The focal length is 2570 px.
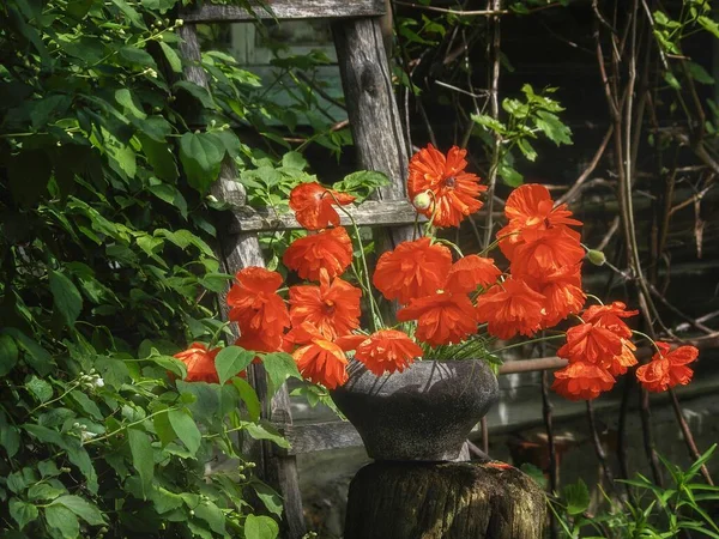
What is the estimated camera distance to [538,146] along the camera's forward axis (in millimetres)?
9391

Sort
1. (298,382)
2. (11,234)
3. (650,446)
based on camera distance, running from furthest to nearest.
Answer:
(650,446)
(298,382)
(11,234)

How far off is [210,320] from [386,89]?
84cm

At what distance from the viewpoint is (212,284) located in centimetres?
537

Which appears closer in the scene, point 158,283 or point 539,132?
point 158,283

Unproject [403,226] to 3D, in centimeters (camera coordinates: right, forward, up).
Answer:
(10, 615, 10)

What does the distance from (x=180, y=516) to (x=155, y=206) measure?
1.32 metres

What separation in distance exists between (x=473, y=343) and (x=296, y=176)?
3.77ft

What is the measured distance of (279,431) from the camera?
19.0 feet

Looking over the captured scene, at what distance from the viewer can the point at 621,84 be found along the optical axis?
29.8 feet

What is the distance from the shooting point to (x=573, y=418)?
914 centimetres

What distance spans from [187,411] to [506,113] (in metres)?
4.97

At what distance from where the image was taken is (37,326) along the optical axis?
4.73 m

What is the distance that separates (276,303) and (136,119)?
464mm

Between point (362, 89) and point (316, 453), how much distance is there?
198 centimetres

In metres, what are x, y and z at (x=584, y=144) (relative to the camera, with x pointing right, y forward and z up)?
(0.84, 9.59, 0.47)

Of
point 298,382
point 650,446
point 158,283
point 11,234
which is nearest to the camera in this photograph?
point 11,234

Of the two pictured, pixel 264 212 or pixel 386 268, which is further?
pixel 264 212

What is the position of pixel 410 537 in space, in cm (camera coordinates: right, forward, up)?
(10, 500, -52)

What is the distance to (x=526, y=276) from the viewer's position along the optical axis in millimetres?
4625

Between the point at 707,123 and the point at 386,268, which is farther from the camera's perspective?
the point at 707,123

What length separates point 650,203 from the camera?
9.66 meters

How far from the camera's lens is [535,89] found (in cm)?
944
